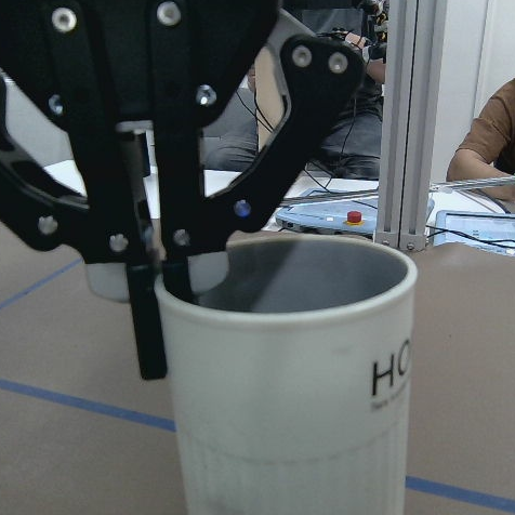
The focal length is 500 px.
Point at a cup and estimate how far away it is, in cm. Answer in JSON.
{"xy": [289, 357], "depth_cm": 13.8}
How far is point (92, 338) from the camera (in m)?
0.48
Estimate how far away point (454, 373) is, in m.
0.43
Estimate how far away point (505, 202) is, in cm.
112.7
